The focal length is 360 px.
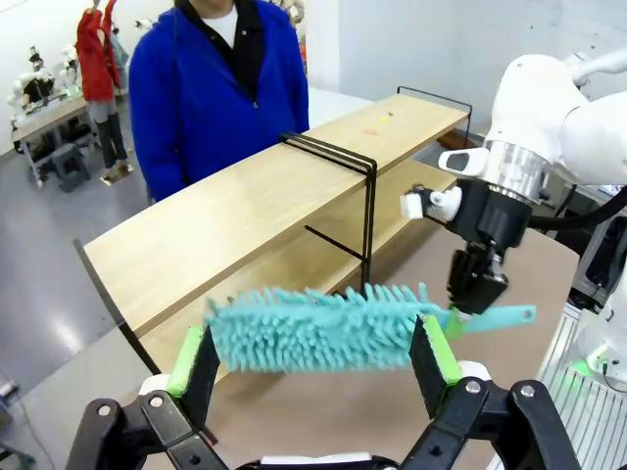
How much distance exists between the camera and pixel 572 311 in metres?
0.85

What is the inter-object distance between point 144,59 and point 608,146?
789mm

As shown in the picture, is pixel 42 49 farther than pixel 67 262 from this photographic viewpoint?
Yes

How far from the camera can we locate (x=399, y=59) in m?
2.35

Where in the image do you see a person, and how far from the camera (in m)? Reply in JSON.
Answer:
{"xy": [221, 88], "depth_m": 0.696}

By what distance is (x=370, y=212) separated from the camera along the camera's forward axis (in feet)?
1.88

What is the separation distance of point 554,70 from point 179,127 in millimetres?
700

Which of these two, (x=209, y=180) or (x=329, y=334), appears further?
(x=209, y=180)

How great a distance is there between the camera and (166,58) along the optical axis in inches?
24.57

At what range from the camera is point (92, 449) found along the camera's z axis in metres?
0.07

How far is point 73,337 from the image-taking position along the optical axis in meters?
1.66

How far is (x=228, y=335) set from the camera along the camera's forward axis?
0.40 meters

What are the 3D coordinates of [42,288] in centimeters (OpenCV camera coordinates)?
(-186.9, 33.3, 193.5)

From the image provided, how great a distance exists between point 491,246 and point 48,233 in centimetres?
316.3

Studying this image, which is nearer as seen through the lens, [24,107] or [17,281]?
[17,281]

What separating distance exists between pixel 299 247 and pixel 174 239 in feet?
0.96

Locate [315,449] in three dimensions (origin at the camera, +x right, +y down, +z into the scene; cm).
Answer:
(0.5, 35.6, 53.2)

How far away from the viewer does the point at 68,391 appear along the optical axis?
1.23 metres
